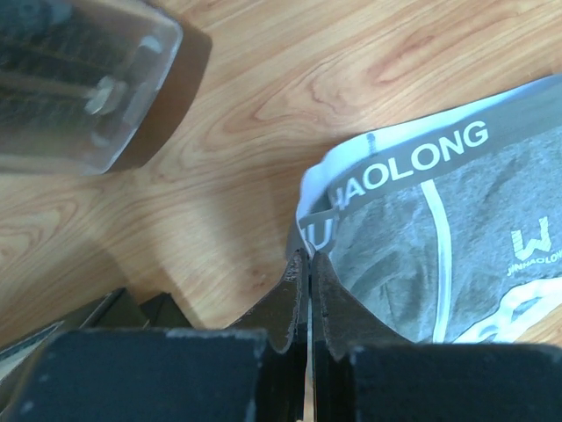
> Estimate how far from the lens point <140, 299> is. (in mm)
About 277mm
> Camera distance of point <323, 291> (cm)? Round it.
About 10cm
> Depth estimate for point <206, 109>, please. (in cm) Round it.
About 24cm
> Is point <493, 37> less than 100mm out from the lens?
No
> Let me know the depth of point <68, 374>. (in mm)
About 34mm
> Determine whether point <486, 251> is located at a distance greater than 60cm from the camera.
No
